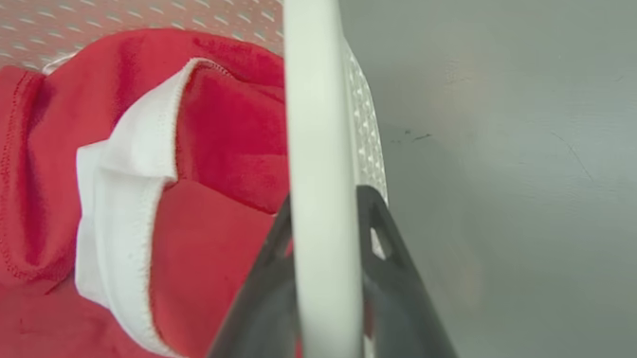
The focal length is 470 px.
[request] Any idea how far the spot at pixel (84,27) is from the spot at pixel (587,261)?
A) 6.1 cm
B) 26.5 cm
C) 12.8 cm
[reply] B
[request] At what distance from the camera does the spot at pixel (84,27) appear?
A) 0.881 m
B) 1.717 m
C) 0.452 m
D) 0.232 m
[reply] D
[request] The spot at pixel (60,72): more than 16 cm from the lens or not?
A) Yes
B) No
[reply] A
